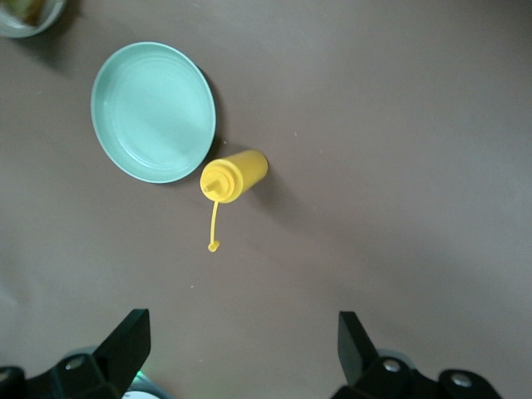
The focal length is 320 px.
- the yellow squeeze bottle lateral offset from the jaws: Left by 2.8 cm
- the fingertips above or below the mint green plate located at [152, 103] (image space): Below
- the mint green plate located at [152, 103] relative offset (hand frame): Left by 15.9 cm, up by 16.8 cm and forward by 34.1 cm
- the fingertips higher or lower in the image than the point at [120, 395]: Higher
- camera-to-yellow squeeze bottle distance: 32.9 cm
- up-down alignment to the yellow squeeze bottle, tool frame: Up by 6.5 cm
